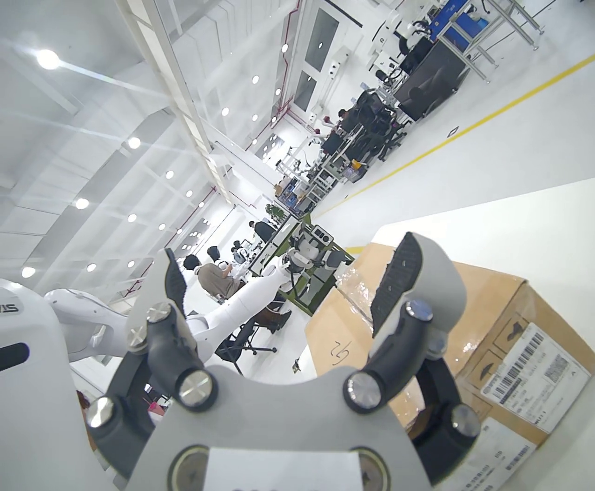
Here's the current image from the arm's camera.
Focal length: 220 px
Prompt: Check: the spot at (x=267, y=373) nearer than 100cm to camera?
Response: nope

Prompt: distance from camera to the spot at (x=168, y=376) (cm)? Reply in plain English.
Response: The spot at (x=168, y=376) sits 6.1cm from the camera.

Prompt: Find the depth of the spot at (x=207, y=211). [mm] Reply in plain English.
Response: The distance from the camera to the spot at (x=207, y=211) is 5506mm.

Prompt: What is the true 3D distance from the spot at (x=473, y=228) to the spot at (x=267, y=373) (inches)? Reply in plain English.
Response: From the spot at (x=473, y=228) to the spot at (x=267, y=373) it is 93.2in.

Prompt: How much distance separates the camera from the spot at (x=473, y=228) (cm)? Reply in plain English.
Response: The distance from the camera to the spot at (x=473, y=228) is 45.9cm.

